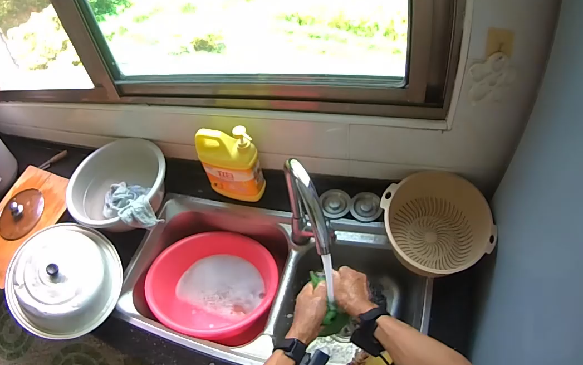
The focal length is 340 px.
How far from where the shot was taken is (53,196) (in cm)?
93.4

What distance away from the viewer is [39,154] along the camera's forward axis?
1538mm

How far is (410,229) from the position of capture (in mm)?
803

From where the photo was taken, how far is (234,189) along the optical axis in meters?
0.861

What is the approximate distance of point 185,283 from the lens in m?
0.919

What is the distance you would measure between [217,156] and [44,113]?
2.904 feet

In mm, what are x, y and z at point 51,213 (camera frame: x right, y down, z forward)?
(-750, 130, 893)

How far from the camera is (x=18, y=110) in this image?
1.076 m

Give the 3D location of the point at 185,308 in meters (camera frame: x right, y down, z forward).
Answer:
(-0.278, 0.366, 0.891)

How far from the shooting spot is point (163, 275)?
835 mm

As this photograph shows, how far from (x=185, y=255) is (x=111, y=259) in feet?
0.652

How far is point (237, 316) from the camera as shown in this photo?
866 mm

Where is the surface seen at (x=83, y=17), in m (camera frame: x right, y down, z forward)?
(-0.505, -0.400, 0.656)

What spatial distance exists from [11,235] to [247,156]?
823 mm

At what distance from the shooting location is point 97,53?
73.7 centimetres
